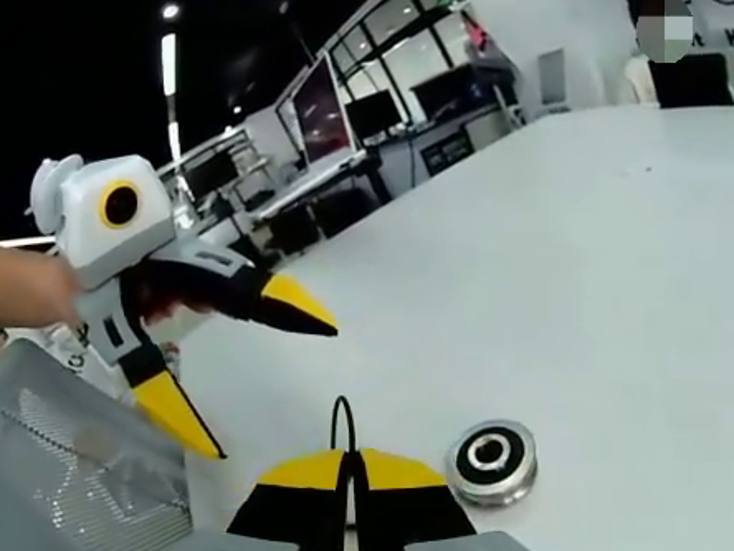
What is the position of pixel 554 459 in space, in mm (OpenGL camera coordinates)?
(90, -86, -132)

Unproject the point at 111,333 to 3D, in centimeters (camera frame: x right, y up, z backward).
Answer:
(-14.2, -3.3, -15.6)

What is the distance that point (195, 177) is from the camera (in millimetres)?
3045

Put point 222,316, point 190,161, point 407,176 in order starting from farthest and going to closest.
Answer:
point 190,161, point 407,176, point 222,316

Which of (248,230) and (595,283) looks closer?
(595,283)

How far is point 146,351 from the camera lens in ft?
0.511

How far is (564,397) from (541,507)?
0.065 meters

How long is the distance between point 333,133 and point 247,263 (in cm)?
60.2

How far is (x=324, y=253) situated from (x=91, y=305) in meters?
0.438

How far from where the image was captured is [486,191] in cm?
51.2

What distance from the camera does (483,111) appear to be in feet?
6.573

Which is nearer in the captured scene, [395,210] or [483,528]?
[483,528]

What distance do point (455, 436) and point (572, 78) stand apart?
2.331 meters

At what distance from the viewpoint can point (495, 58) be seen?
1.905 meters

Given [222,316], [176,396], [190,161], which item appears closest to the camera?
[176,396]

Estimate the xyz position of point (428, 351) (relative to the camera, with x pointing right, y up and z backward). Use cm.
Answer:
(4.6, -5.6, -25.0)

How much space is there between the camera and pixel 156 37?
201.4cm

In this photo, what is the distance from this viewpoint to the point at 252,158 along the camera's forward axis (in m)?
4.525

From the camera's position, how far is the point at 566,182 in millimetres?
413

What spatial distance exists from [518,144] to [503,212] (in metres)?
0.411

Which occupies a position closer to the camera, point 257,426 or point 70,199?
point 70,199

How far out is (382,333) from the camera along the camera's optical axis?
0.972 ft

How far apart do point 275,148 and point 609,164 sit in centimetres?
485.6
